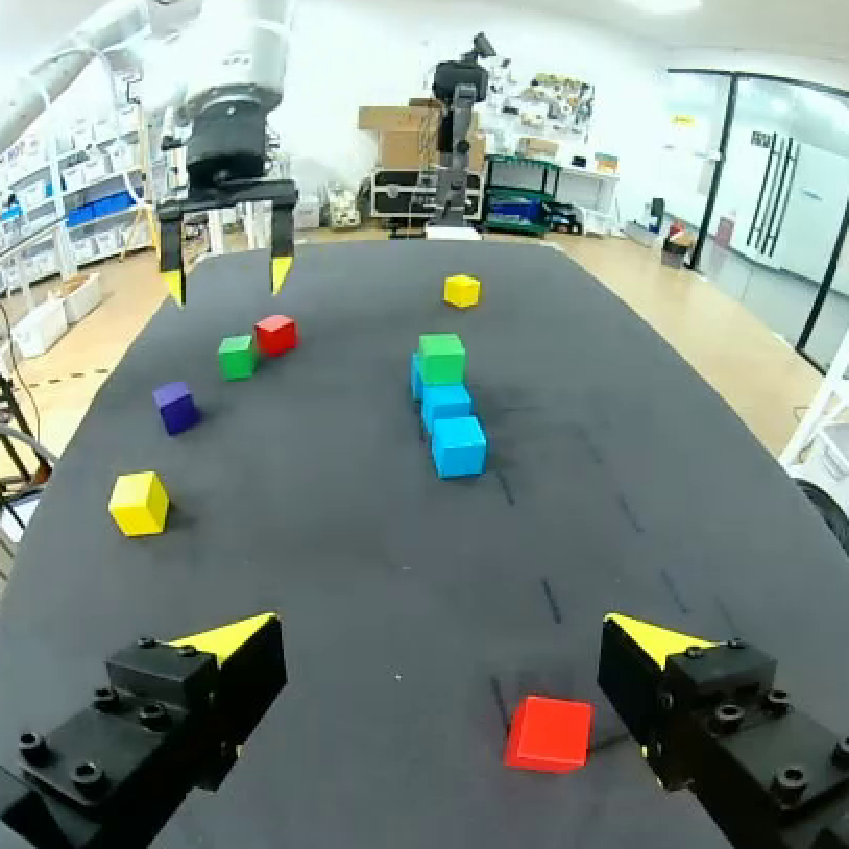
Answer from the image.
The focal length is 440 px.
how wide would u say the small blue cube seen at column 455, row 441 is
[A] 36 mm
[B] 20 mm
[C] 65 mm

A

